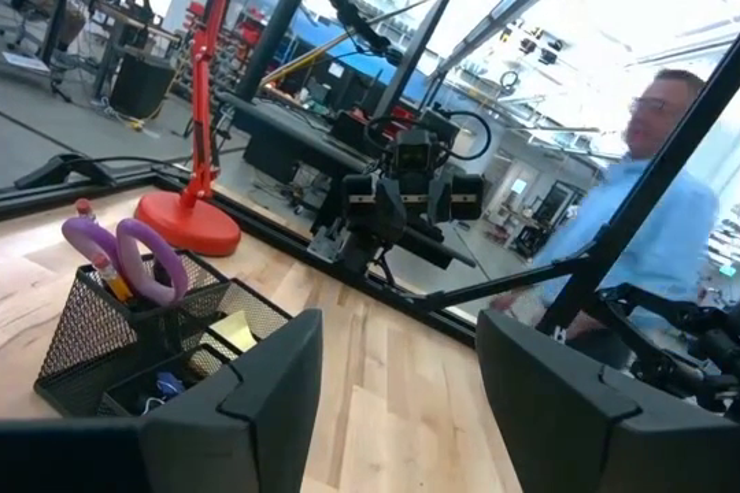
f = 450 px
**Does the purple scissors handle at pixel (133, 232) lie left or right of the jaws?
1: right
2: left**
2

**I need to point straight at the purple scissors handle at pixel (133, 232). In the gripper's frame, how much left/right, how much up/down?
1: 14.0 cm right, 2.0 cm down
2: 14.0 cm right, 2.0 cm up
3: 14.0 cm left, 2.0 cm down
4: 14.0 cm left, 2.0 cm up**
3

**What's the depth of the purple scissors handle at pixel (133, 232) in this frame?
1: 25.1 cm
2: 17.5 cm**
1

